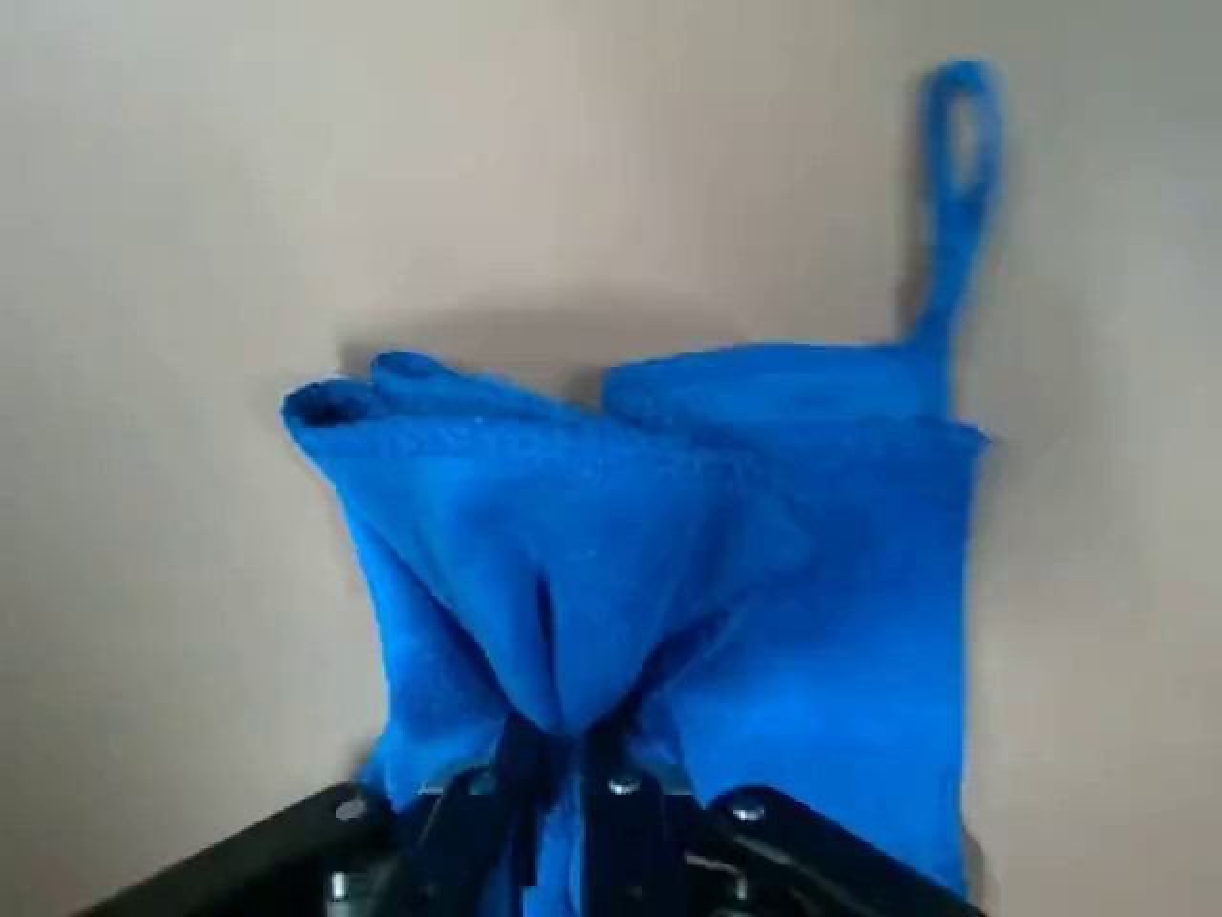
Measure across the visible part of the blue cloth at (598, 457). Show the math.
Real size ≈ 12.1 cm
Endpoints: (300, 443), (970, 476)
Size in pixels = sqrt((970 - 300)^2 + (476 - 443)^2) = 671 px
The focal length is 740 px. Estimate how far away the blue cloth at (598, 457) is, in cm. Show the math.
Distance = focal length * real size / size in pixels = 740 * 12.1 / 671 = 13.3 cm
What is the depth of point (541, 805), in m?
0.12
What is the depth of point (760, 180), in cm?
13.5
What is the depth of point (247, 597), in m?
0.17
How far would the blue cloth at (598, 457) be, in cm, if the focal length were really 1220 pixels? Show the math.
Distance = focal length * real size / size in pixels = 1220 * 12.1 / 671 = 22.0 cm
